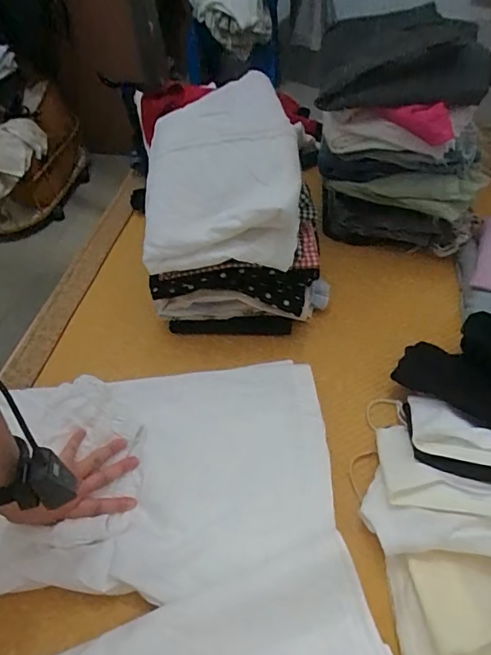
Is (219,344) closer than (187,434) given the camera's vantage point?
No

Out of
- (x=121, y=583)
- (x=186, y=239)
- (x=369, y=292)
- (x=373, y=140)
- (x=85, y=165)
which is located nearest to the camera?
(x=121, y=583)

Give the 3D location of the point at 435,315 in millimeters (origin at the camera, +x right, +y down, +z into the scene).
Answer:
(292, -19, 727)

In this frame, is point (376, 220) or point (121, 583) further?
point (376, 220)

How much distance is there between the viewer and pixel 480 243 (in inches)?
30.56

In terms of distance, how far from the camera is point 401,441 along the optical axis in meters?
0.565

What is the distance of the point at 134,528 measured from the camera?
542 mm

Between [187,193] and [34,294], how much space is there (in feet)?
3.873

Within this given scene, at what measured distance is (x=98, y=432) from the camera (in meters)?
0.607

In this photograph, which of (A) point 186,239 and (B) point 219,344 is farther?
(B) point 219,344

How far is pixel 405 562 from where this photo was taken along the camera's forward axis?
0.495 m

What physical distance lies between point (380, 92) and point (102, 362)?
2.152 feet

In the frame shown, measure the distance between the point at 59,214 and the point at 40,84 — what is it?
0.407m

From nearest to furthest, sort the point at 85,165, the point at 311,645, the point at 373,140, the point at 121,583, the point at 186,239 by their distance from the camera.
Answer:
the point at 311,645 → the point at 121,583 → the point at 186,239 → the point at 373,140 → the point at 85,165

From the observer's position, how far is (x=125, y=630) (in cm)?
46.9

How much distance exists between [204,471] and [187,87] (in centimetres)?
83.5

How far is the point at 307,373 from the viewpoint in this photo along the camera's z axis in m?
0.634

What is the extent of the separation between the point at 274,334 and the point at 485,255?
14.32 inches

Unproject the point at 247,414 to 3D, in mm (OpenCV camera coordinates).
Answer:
(3, 114, 621)

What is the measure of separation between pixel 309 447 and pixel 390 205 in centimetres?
42.3

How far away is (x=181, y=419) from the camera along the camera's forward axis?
62.9cm

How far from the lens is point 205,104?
695 mm

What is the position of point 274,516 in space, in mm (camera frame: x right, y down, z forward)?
(32, 210, 528)
